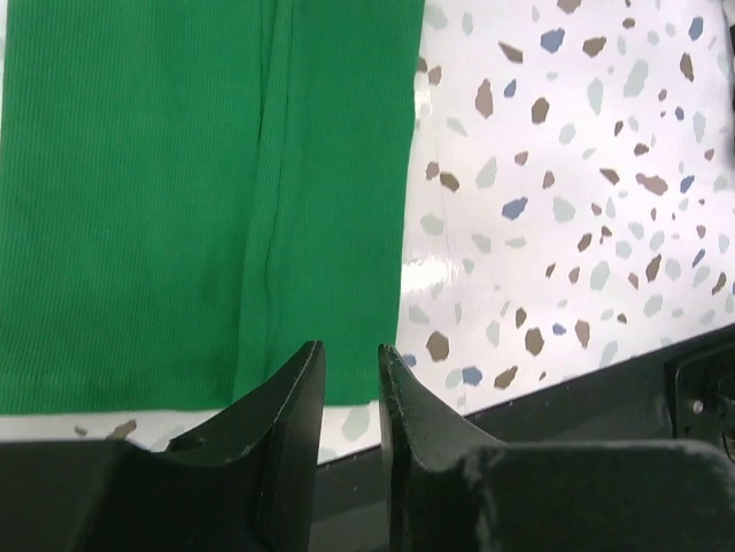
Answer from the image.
Prompt: How far must I push the gripper forward so the fingertips line up with the green cloth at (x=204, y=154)? A rough figure will do.
Response: 10 cm

Prompt: Find the left/right offset of the green cloth relative to the tips of the gripper. A rough figure will do.
Response: 7 cm left

